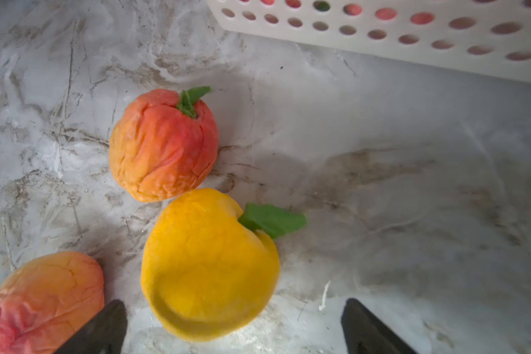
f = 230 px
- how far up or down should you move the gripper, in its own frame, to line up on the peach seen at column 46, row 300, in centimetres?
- down: 3.7 cm
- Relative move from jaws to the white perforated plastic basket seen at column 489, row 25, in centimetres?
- right: 10.1 cm; up: 9.8 cm; forward: 4.7 cm
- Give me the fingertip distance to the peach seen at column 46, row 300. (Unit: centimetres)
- 12.6 cm
